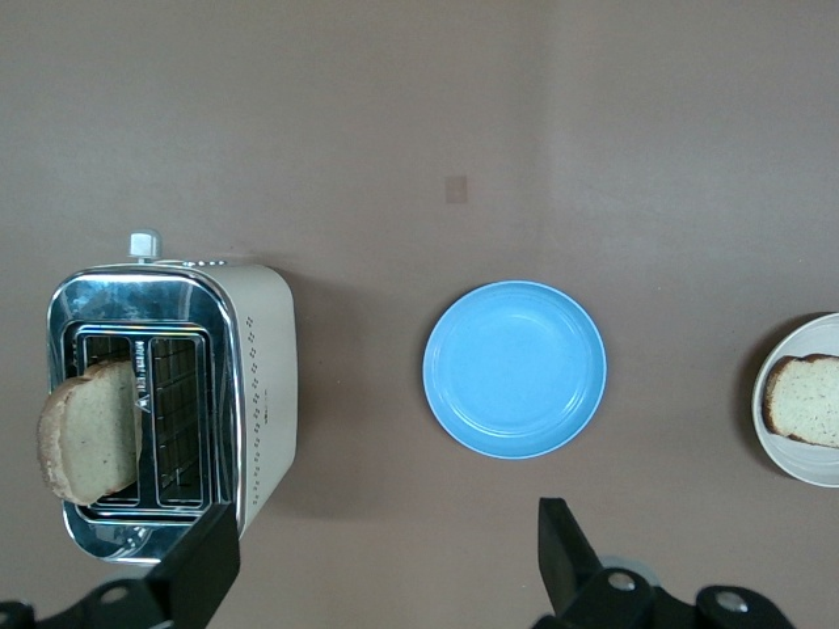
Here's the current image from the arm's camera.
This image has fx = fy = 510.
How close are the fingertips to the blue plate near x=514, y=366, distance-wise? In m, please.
Approximately 0.415 m.

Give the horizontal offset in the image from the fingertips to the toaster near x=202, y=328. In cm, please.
16.0 cm to the left.

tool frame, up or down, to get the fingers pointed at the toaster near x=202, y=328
Up.

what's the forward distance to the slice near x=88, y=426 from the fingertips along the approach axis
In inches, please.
Approximately 8.3 in.

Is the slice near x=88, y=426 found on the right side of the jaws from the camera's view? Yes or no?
No.

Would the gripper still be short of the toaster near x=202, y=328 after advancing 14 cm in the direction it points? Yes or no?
Yes.

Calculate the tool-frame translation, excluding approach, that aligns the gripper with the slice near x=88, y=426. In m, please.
0.242 m to the left, 0.036 m down.

